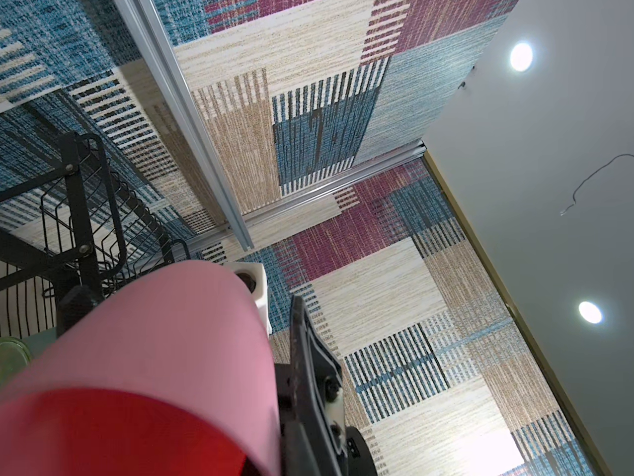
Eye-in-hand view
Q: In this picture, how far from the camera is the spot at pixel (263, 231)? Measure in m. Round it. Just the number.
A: 0.95
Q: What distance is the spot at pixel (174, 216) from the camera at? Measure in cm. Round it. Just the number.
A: 76
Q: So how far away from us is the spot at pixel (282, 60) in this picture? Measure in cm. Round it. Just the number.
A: 49
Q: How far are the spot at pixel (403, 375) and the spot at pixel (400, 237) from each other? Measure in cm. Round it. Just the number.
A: 35
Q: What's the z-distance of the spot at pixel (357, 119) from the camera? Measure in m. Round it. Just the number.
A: 0.73
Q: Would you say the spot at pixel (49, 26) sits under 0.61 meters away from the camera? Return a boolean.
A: true
